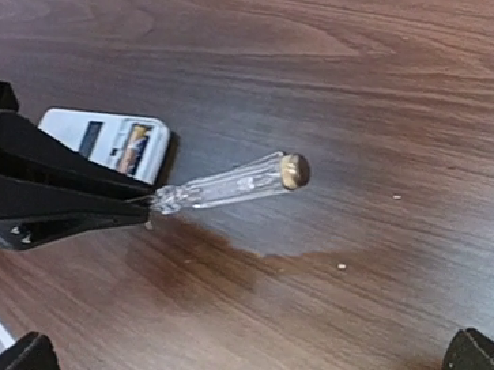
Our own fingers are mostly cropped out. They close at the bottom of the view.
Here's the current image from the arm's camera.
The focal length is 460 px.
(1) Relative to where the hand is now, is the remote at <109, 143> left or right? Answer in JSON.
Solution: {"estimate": "left"}
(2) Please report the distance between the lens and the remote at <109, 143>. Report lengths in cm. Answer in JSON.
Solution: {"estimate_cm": 30.1}
